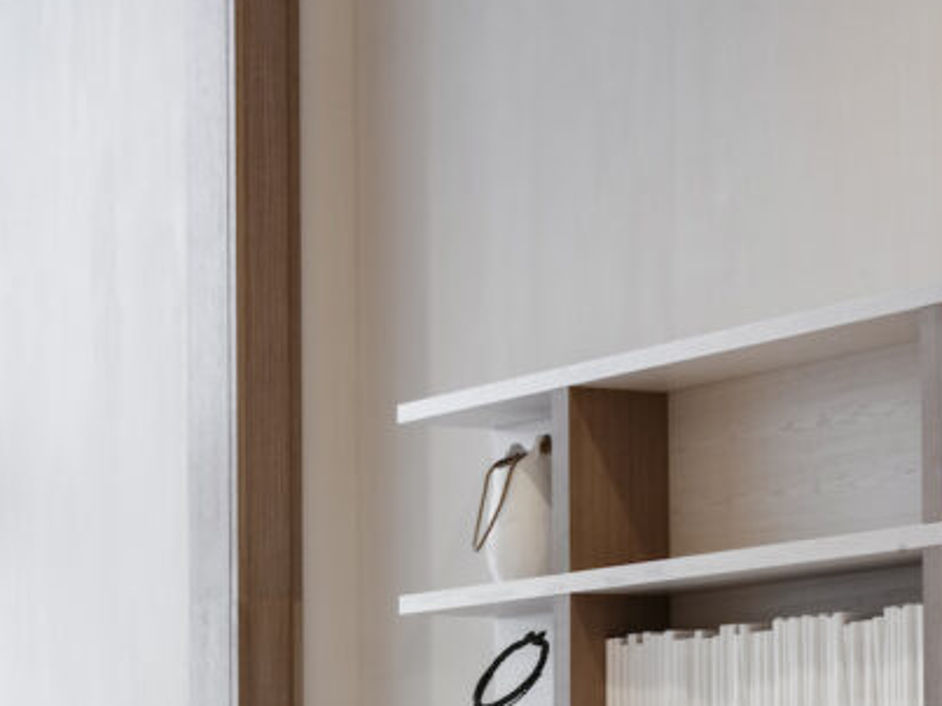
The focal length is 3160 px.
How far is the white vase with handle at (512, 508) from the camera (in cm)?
758.6
